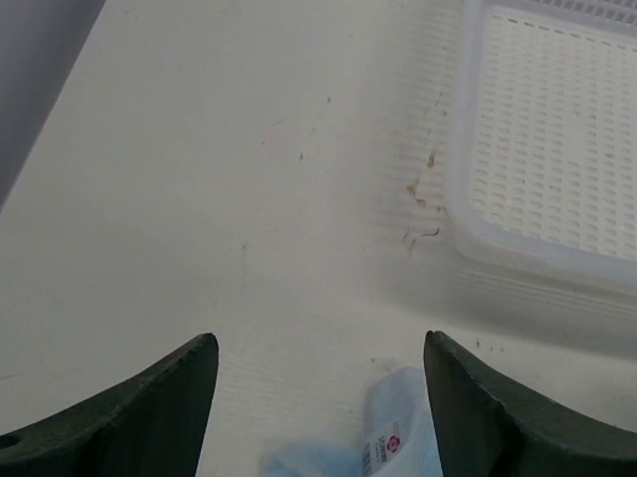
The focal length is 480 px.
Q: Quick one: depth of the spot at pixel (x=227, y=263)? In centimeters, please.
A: 34.8
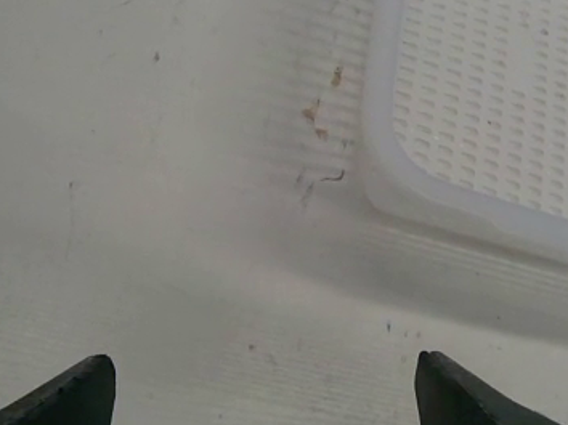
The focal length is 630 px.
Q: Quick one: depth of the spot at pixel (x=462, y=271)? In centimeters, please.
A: 36.1
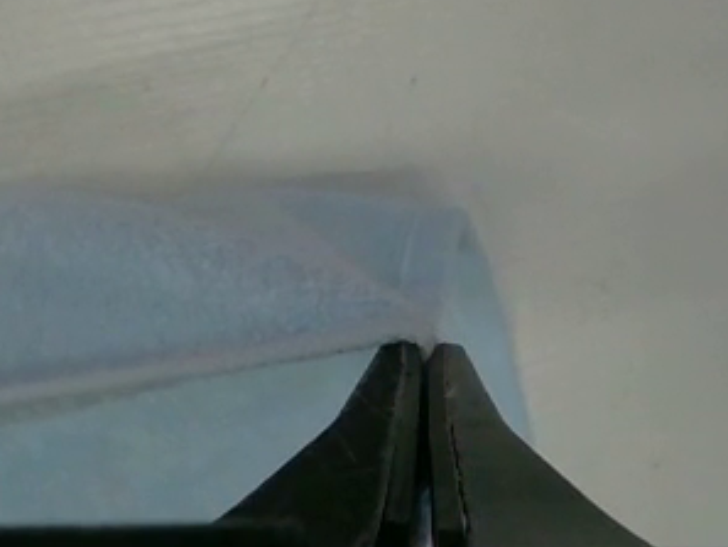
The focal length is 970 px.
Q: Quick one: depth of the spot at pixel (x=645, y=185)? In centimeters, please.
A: 33.4
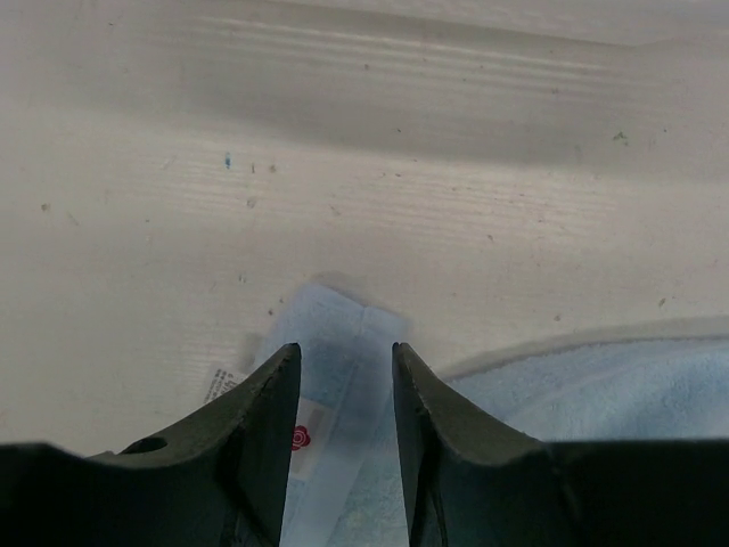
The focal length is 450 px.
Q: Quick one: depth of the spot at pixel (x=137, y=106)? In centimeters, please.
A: 17.6
